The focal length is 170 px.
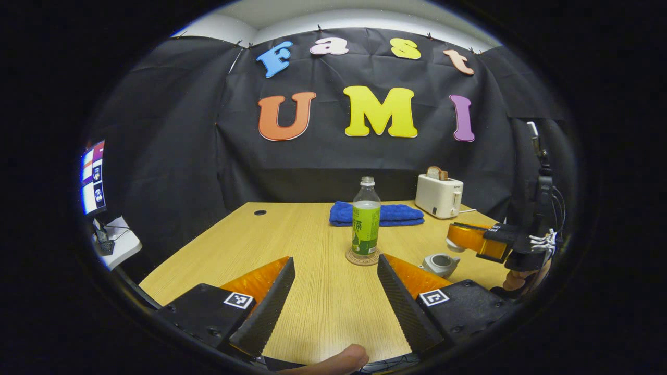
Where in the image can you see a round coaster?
(363, 256)

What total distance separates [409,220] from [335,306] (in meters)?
0.406

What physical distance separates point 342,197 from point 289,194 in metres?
0.246

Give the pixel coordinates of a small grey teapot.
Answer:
[440, 264]

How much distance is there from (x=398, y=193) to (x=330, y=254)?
513 millimetres

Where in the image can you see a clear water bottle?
[366, 221]

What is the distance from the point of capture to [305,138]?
2.297ft

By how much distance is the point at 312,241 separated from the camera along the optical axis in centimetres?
42.5

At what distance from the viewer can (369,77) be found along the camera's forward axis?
591mm

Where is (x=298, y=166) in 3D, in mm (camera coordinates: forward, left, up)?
(720, 150, 123)

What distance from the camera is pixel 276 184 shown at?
2.430 feet

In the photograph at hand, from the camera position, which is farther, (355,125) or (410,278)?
(355,125)

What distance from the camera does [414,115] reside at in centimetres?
64.1

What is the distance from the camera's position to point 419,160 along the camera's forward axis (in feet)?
2.271

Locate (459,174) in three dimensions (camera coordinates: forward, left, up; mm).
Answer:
(693, -669, 103)

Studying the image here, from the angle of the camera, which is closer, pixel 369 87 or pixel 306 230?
pixel 306 230

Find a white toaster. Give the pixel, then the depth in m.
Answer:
[439,196], 0.520 m

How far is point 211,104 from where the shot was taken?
0.573m

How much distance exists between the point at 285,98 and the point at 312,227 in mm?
686

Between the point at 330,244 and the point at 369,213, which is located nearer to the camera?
the point at 369,213

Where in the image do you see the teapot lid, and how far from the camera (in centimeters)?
(455, 248), 19.1 centimeters

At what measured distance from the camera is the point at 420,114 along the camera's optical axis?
25.20 inches
